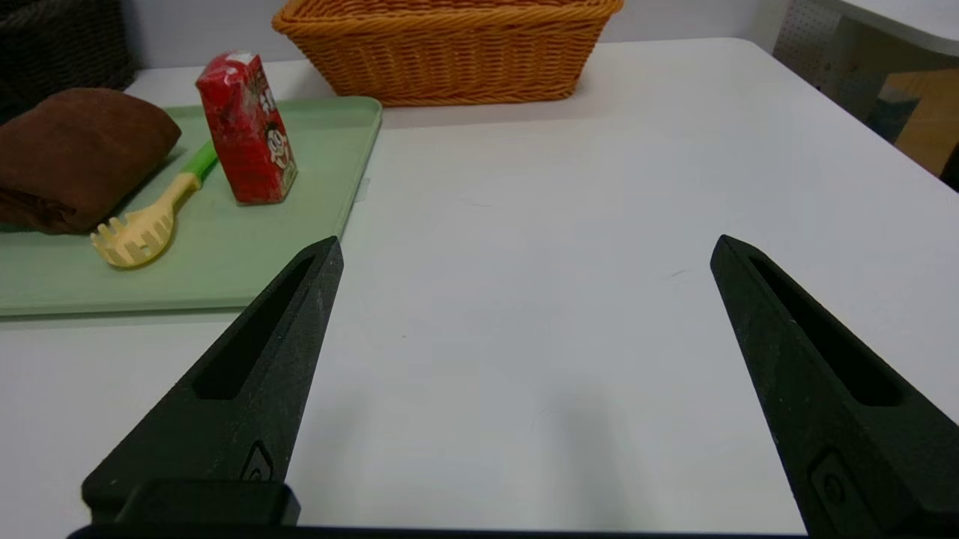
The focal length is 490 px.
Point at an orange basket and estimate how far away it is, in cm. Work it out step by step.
Location: (456, 55)
Endpoints: (303, 53), (590, 53)
Size in pixels = 590 - 303 = 287 px
Physical size: about 24.6 cm
Depth = focal length * physical size / size in pixels = 490 * 24.6 / 287 = 42.0 cm
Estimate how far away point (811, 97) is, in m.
0.43
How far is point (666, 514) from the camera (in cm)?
17.7
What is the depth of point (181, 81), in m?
0.55
